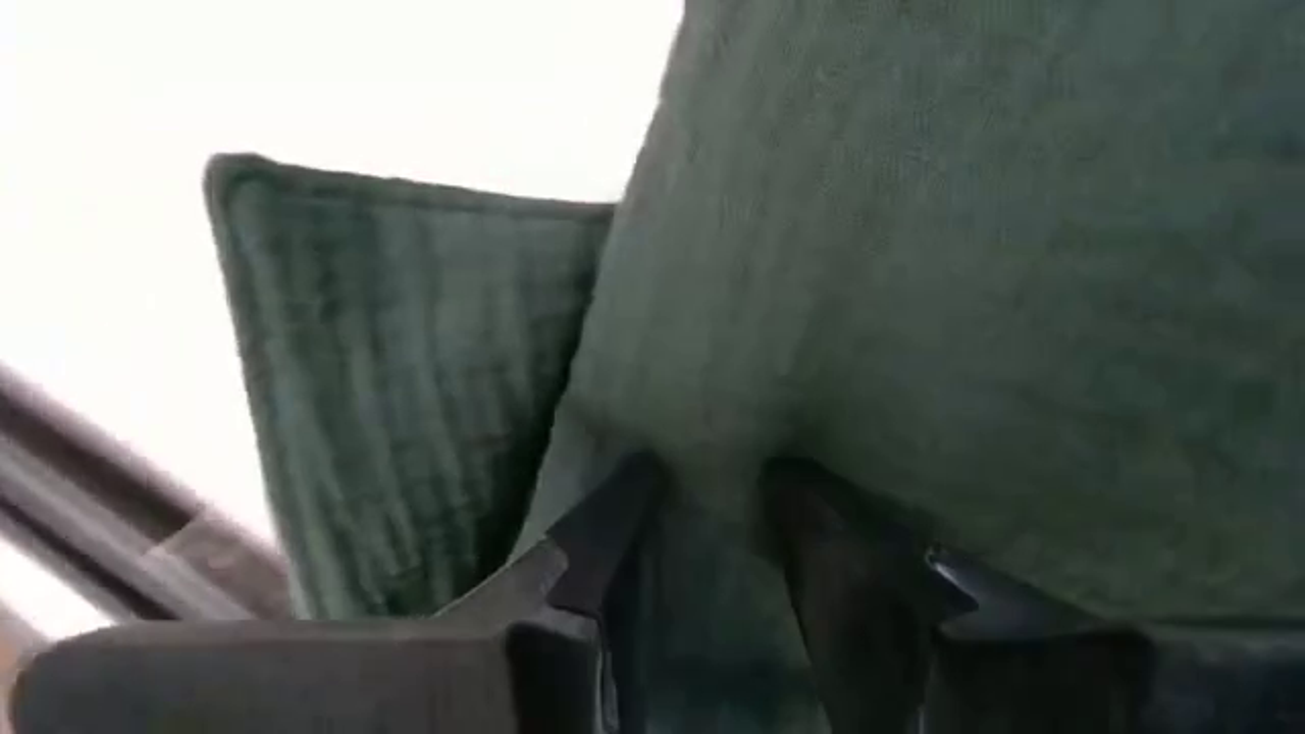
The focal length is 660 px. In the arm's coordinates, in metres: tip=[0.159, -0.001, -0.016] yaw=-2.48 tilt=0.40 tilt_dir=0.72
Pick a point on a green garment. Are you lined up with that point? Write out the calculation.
Green garment: at (704, 439)
Going straight down, the gripper lands at: (719, 487)
Error right in the picture ≈ -0.002 m
Error up in the picture ≈ 0.008 m
Picture right, in the arm's axes = (cos(yaw), sin(yaw)) = (cos(-2.48), sin(-2.48)) = (-0.789, -0.614)
Picture up, in the arm's axes = (-sin(yaw), cos(yaw)) = (0.614, -0.789)
Move = error right × picture right + error up × picture up = -0.002 × (-0.789, -0.614) + 0.008 × (0.614, -0.789) = (0.006, -0.005) m
Target = tip + move = (0.159, -0.001) + (0.006, -0.005) = (0.165, -0.006) m
Distance to move = √(0.006² + (-0.005)²) = 0.008 m
Lined up (within 0.02 m)? 0.008 < 0.02, so yes
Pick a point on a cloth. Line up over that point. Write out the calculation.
Cloth: at (704, 520)
Going straight down, the gripper lands at: (719, 487)
Error right in the picture ≈ -0.003 m
Error up in the picture ≈ -0.007 m
Picture right, in the arm's axes = (cos(yaw), sin(yaw)) = (cos(-2.48), sin(-2.48)) = (-0.789, -0.614)
Picture up, in the arm's axes = (-sin(yaw), cos(yaw)) = (0.614, -0.789)
Move = error right × picture right + error up × picture up = -0.003 × (-0.789, -0.614) + (-0.007) × (0.614, -0.789) = (-0.002, 0.007) m
Target = tip + move = (0.159, -0.001) + (-0.002, 0.007) = (0.157, 0.006) m
Distance to move = √((-0.002)² + 0.007²) = 0.007 m
Lined up already (within 0.02 m)? 0.007 < 0.02, so yes
